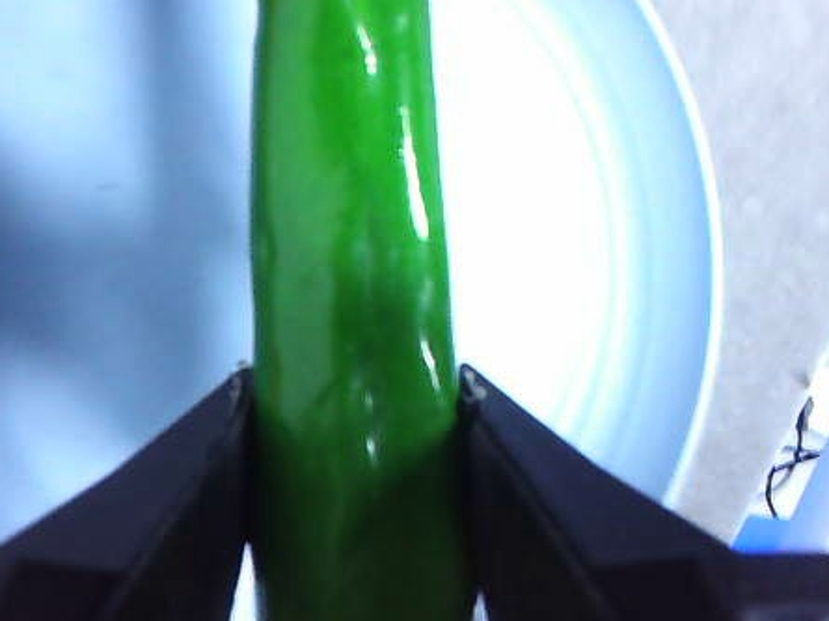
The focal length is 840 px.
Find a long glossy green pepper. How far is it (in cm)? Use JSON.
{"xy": [362, 567], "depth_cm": 11.2}
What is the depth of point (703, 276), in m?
0.298
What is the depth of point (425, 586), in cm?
11.3
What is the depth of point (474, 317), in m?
0.260
